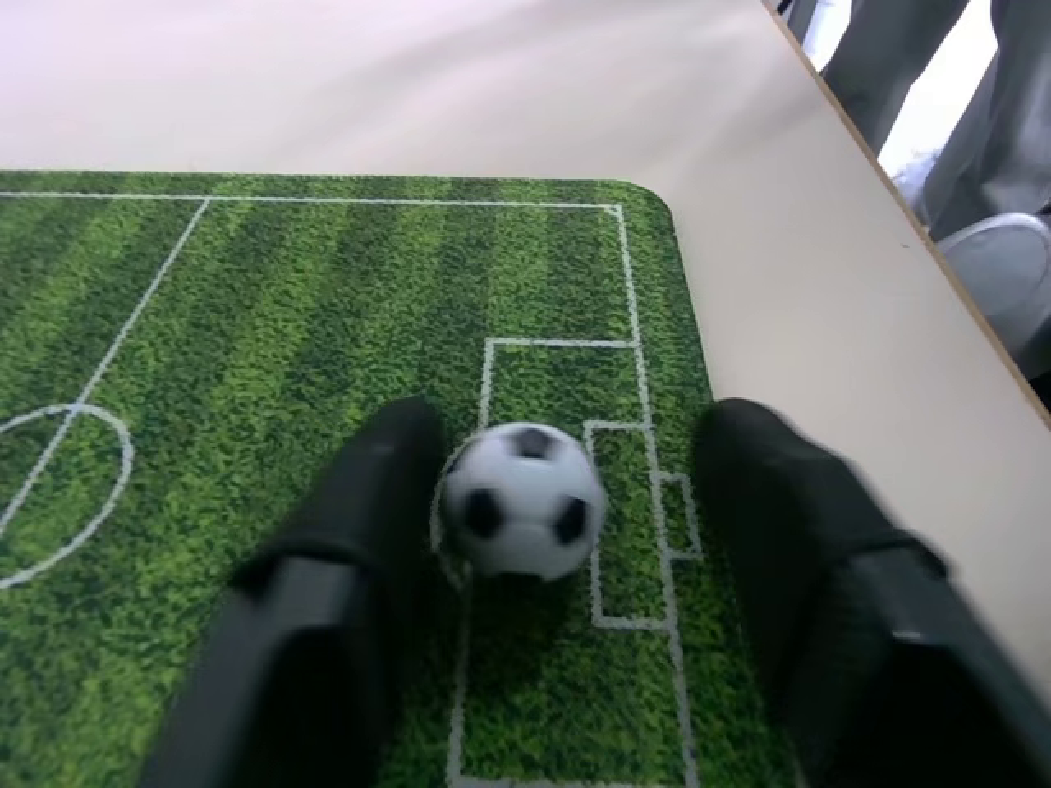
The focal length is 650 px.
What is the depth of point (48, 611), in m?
0.093
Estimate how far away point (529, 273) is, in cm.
14.2
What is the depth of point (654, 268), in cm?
14.3
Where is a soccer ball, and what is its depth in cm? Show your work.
Location: (523, 508)
Edge pixels: (443, 494), (605, 507)
Size in pixels = sqrt((605 - 443)^2 + (507 - 494)^2) = 163 px
Real size: about 2.3 cm
Depth = focal length * real size / size in pixels = 650 * 2.3 / 163 = 9.2 cm
